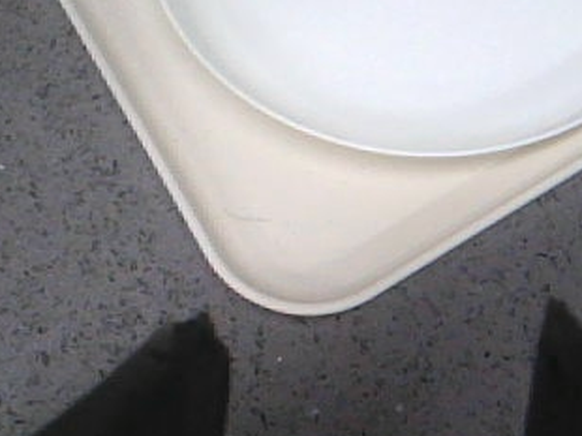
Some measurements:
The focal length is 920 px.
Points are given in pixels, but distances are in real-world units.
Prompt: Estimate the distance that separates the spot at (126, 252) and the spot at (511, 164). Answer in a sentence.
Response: They're about 119 millimeters apart.

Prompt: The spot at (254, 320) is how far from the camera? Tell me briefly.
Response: Around 270 millimeters.

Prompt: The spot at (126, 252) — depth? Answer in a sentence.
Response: I'd say 282 millimeters.

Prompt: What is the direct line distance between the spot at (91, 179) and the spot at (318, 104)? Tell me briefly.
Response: Roughly 74 millimeters in a straight line.

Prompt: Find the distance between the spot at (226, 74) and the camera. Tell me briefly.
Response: Close to 285 millimeters.

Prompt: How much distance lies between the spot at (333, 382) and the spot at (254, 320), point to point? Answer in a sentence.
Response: The distance is about 29 millimeters.

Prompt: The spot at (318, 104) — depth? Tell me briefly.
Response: Somewhere near 289 millimeters.

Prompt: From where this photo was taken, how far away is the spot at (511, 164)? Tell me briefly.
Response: Roughly 276 millimeters from the viewpoint.

